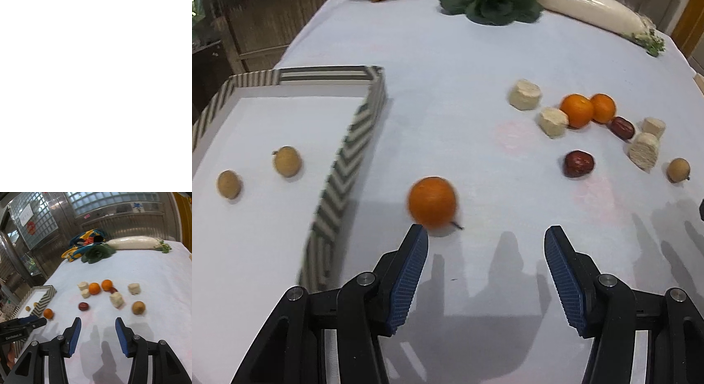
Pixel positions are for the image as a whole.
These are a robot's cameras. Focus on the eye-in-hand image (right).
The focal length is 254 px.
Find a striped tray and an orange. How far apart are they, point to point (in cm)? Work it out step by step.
Striped tray: pixel (353, 149), depth ≈ 16.0 cm
Orange: pixel (432, 202), depth ≈ 14.3 cm
Gap in the image plane ≈ 7.0 cm
Depth gap = 16.0 - 14.3 = 1.7 cm
Straight-line distance = √(gap in the image plane² + depth gap²) = √(7.0² + 1.7²) = 7.2 cm
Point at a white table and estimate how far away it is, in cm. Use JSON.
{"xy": [448, 66], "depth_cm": 25.9}
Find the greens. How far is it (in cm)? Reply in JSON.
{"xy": [492, 0], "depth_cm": 33.3}
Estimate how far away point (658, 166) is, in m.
0.23
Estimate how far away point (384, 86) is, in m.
0.21
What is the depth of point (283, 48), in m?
0.62
